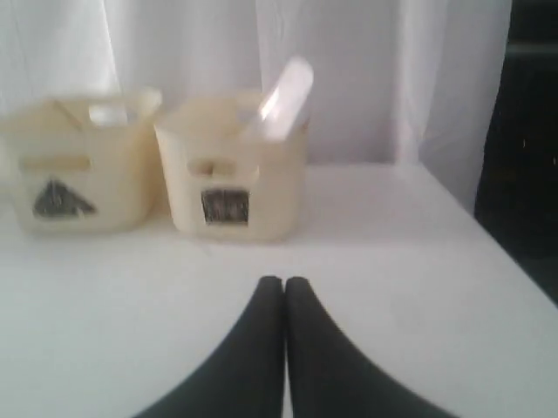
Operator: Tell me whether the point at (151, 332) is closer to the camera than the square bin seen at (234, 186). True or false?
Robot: true
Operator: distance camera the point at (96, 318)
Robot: about 398 millimetres
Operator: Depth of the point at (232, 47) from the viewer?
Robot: about 724 millimetres
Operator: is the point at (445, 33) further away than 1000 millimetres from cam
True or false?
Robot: false
